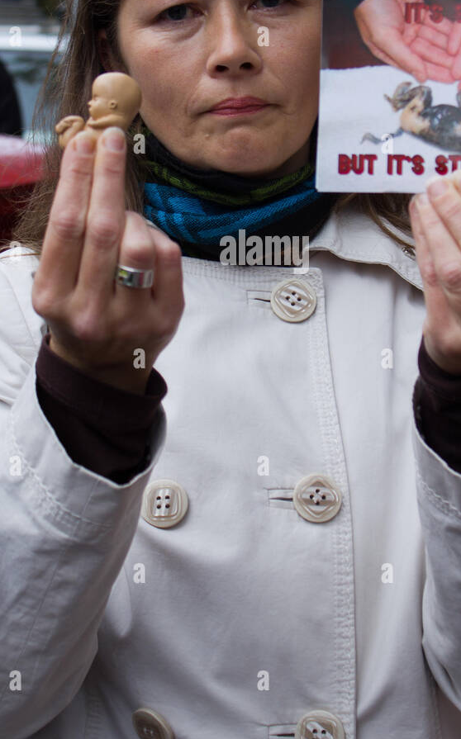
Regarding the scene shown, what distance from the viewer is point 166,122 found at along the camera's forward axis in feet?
5.39

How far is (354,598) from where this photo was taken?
155 centimetres

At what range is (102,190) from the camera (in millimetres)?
1210

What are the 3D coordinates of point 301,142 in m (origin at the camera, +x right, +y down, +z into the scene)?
(0.10, -0.31, 1.66)

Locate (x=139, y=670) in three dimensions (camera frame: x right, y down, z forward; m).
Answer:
(-0.11, 0.38, 1.57)

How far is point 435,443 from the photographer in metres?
1.35

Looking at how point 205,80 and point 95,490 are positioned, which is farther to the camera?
point 205,80

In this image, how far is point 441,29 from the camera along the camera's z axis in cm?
141

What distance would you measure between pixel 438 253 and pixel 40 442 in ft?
1.53

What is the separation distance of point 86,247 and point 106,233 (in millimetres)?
30

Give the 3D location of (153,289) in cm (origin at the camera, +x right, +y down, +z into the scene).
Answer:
(-8, -8, 128)

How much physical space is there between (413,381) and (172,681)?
0.51m

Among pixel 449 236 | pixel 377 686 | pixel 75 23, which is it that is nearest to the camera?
pixel 449 236

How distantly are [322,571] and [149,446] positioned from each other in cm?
33

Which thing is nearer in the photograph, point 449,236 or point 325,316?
point 449,236

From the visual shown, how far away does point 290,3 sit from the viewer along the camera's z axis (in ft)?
5.31

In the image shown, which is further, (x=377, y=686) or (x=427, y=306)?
(x=377, y=686)

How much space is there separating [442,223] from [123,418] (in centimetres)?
40

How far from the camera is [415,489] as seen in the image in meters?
1.50

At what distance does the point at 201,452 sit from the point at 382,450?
0.24 metres

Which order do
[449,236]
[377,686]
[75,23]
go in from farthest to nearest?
[75,23]
[377,686]
[449,236]

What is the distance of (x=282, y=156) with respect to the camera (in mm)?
1627

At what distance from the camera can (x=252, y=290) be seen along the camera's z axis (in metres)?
1.71
